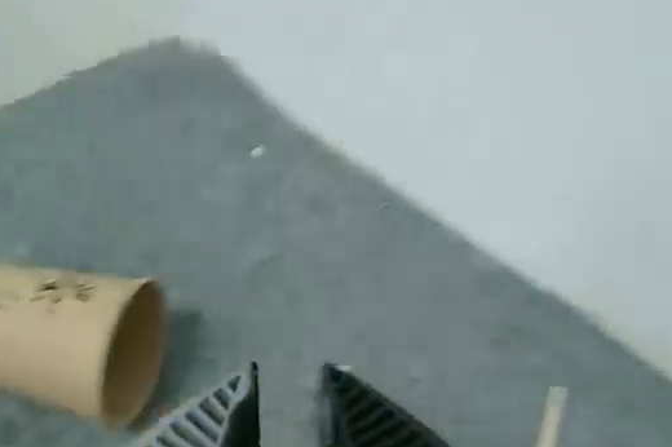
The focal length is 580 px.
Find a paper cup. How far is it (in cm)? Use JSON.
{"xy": [42, 336], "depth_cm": 27.0}
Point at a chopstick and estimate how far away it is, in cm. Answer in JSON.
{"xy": [543, 445], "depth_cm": 35.4}
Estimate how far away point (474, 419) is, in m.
0.35
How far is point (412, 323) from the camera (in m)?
0.38
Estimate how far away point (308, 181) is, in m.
0.42
